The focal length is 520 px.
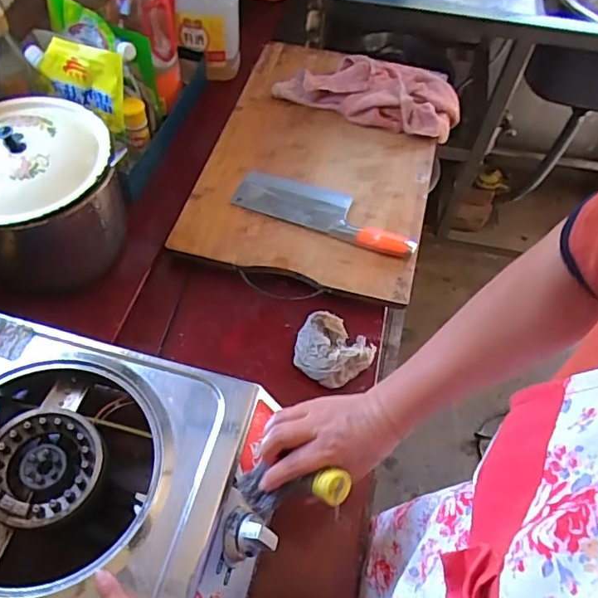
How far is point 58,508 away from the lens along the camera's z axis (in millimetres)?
471

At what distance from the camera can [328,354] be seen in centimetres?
68.2

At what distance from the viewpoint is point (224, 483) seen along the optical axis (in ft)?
1.652

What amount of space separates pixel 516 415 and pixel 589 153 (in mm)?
1560

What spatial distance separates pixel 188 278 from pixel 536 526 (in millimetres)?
604

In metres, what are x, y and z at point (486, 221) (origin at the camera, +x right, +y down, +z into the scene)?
(0.563, -0.230, 1.616)

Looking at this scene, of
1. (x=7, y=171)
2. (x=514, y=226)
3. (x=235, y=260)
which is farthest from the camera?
(x=514, y=226)

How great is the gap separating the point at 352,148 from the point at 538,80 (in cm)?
48.7

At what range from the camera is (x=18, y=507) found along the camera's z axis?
18.31 inches

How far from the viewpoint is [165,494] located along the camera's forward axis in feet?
1.629

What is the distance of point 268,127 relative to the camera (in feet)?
3.002

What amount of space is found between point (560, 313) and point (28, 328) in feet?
1.726

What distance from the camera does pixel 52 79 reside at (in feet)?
2.349

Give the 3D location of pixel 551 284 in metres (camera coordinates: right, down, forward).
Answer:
(0.192, -0.011, 0.407)

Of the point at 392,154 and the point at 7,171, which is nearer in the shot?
the point at 7,171

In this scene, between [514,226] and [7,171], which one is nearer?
[7,171]

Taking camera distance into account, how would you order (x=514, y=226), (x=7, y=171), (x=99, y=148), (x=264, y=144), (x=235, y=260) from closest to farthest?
(x=7, y=171)
(x=99, y=148)
(x=235, y=260)
(x=264, y=144)
(x=514, y=226)

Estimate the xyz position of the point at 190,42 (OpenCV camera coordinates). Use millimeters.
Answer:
(-193, -450, 938)

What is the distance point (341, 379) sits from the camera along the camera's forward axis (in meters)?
0.696

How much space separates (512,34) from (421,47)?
1.335 ft

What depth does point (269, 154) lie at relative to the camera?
87.2 centimetres

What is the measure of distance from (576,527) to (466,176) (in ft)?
4.413

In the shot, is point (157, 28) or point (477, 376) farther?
point (157, 28)
